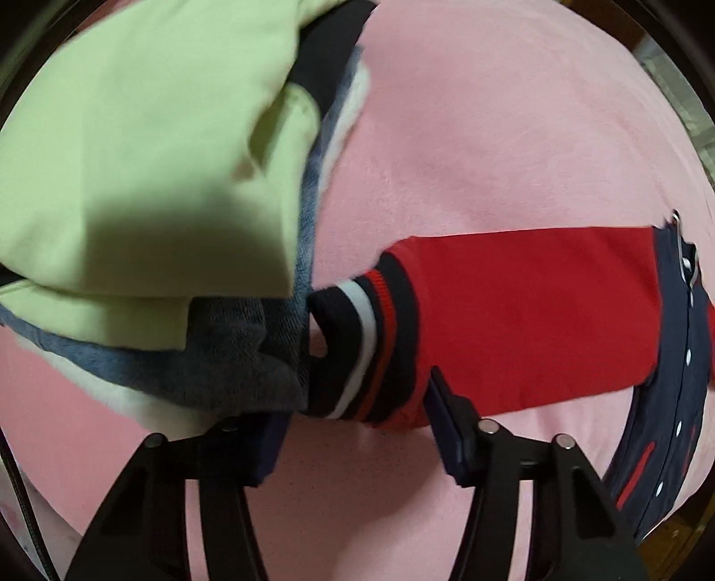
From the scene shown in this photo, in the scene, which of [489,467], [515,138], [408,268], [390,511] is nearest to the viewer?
[489,467]

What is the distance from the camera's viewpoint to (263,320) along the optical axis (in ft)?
0.220

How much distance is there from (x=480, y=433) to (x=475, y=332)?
6.8 centimetres

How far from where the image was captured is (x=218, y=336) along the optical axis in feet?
0.196

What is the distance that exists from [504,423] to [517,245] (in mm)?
102

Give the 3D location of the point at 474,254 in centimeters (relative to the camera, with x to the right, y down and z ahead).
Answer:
(6.4, -2.7, 13.9)

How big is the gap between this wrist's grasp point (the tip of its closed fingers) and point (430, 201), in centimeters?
10.2

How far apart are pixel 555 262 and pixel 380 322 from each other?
126mm

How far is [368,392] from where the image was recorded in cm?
9.3

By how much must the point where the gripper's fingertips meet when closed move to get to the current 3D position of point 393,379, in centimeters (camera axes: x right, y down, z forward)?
(1.3, -0.8, -3.7)

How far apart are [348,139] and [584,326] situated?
0.190 meters

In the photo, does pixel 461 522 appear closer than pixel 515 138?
Yes

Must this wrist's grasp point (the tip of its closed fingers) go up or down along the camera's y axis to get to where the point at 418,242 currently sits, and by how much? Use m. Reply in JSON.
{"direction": "up", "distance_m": 0.067}

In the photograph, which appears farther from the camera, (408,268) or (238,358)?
(408,268)

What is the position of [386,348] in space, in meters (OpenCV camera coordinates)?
(0.010, 0.015, 0.089)

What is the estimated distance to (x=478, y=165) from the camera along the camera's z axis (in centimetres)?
14.7

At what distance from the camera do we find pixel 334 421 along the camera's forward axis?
0.128m

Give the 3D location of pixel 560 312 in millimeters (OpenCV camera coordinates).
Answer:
(120, 6, 131)

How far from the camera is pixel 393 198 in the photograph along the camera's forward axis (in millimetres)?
145

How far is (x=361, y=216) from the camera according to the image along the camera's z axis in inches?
5.65

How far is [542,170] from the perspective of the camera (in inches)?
5.76

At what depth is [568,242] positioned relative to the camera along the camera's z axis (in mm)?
136

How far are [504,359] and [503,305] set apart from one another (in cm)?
2.9

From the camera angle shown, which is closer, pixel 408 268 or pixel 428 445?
pixel 408 268

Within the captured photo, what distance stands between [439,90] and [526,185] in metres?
0.096

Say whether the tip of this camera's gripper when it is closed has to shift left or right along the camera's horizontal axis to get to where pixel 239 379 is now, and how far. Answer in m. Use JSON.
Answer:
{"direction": "left", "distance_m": 0.030}

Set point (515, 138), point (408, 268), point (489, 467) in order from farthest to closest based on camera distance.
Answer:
point (515, 138) > point (408, 268) > point (489, 467)
